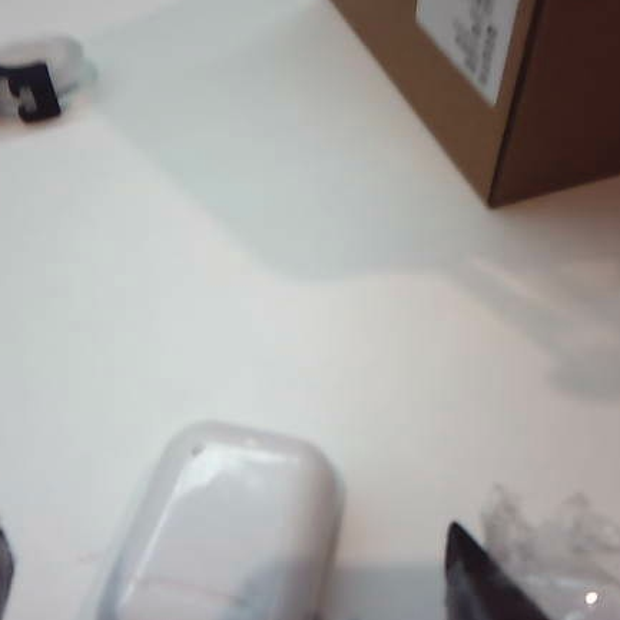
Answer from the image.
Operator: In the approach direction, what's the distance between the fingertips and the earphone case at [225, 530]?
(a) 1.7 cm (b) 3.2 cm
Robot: b
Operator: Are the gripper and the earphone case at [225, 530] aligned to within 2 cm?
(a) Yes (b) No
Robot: b
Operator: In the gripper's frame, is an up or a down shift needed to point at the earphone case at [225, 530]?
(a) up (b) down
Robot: b
